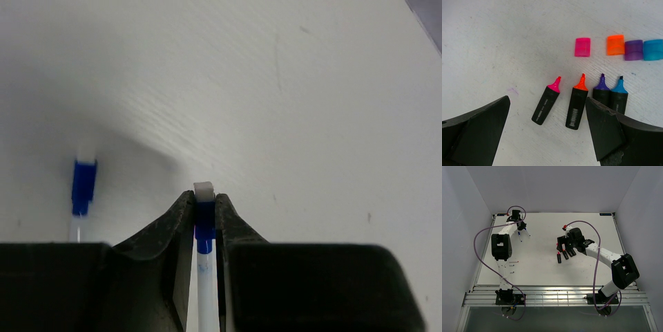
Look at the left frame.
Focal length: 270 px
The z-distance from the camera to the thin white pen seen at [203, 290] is 161 mm.
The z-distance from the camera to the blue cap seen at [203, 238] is 147 mm.
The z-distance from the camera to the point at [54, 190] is 153 mm.
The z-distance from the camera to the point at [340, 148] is 230 mm.
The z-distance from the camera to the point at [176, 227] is 95 mm.
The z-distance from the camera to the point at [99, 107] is 151 mm.
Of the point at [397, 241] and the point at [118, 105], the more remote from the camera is the point at [397, 241].
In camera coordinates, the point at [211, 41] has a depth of 166 mm.
